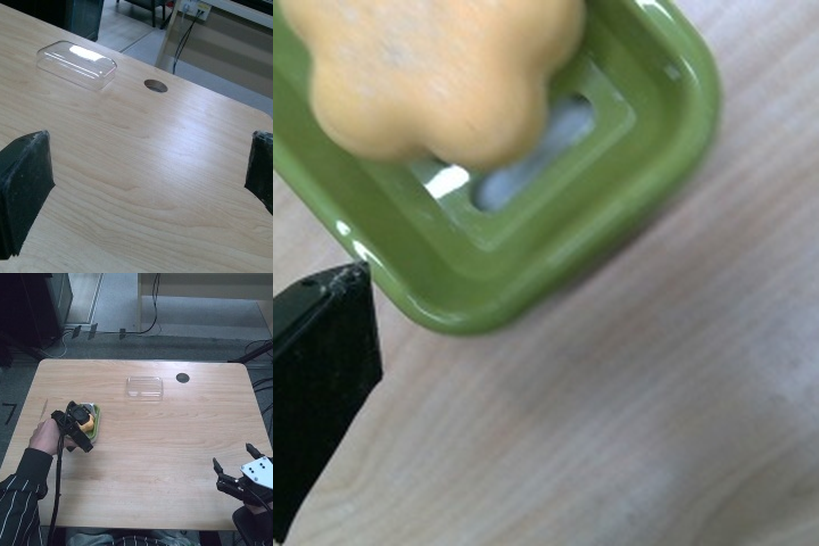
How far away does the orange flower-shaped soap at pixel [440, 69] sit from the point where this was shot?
10 centimetres

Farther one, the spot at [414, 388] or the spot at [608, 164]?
The spot at [414, 388]

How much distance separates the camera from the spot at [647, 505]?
16 centimetres

